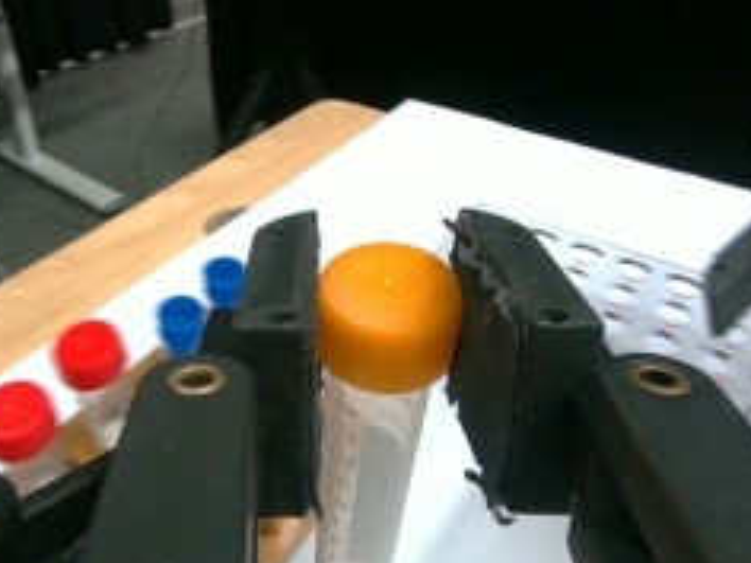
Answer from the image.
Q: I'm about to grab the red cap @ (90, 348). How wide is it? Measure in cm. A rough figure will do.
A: 2 cm
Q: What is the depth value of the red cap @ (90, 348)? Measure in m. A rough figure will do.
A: 0.21 m
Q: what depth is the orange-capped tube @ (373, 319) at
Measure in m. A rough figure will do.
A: 0.09 m
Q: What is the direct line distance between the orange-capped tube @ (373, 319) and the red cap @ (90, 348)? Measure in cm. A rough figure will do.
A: 14 cm
